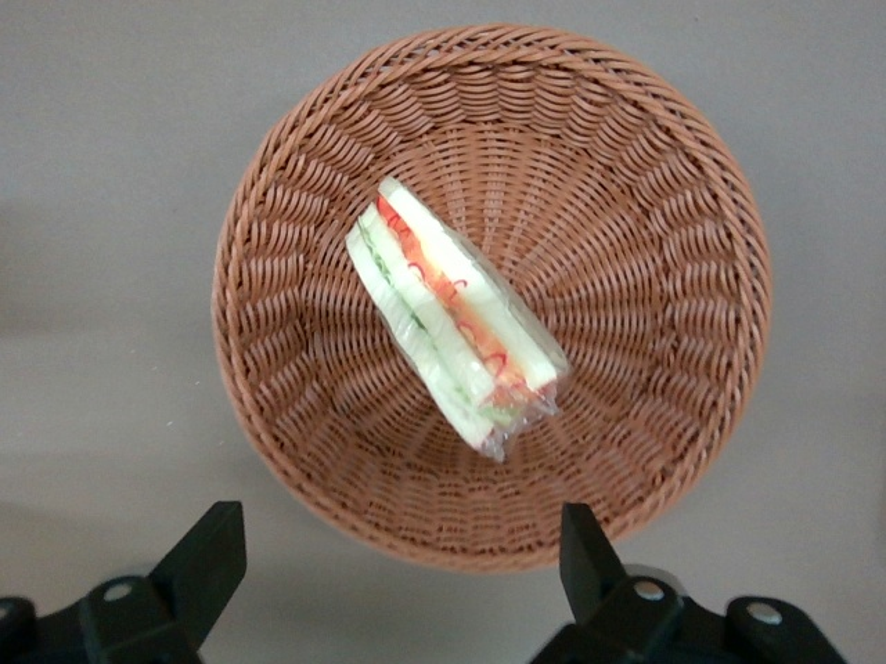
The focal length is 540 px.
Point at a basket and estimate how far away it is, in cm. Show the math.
Position in the image: (591, 183)
Edge pixels: (213, 298), (769, 298)
Size in the image = 769 - 213 = 556 px
True size ≈ 28.6 cm
Depth = focal length * true size / size in the image = 540 * 28.6 / 556 = 27.8 cm
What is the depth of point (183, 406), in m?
0.35
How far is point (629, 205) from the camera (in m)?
0.31
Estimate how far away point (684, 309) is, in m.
0.31
